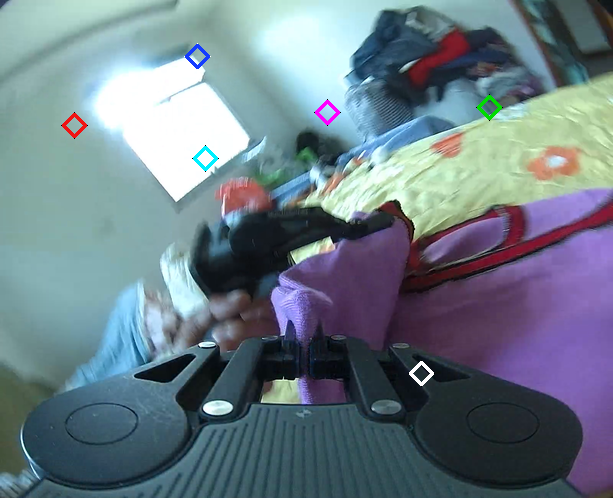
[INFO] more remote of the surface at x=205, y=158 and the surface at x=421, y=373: surface at x=205, y=158
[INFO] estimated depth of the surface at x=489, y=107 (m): 1.42
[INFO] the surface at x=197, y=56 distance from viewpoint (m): 2.44
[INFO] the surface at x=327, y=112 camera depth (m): 2.73
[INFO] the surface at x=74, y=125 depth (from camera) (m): 1.61
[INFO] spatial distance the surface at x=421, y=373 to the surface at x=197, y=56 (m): 3.48
